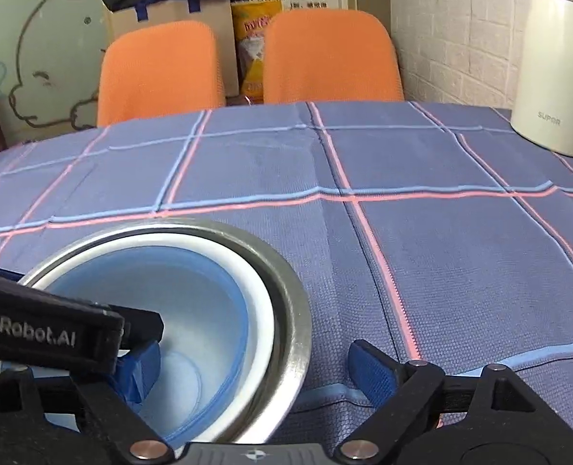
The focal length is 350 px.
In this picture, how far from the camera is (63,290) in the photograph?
13.0 centimetres

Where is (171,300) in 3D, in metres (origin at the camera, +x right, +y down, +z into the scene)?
(-0.049, 0.029, 0.148)

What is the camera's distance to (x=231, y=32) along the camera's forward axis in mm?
1047

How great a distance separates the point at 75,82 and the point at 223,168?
1.409m

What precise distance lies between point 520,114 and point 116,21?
47.49 inches

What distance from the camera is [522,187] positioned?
11.44 inches

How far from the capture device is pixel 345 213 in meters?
0.259

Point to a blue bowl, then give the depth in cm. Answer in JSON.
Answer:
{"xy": [200, 300], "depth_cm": 14.4}

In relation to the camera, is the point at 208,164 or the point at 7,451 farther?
the point at 208,164

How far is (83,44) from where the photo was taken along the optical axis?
1188mm

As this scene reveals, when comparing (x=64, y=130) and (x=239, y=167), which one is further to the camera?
(x=64, y=130)

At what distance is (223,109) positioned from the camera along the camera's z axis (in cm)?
49.5

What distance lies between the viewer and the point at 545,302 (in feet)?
0.579

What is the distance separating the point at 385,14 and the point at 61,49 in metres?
1.338

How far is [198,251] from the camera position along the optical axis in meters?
0.140

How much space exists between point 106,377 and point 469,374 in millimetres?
151

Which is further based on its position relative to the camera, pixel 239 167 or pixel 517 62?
pixel 517 62

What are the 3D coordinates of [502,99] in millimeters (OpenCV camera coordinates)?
(468, -291, 635)

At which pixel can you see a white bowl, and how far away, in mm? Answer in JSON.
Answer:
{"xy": [265, 300], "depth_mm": 118}

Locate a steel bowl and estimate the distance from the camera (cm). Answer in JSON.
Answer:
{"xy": [299, 324], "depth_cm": 11.2}
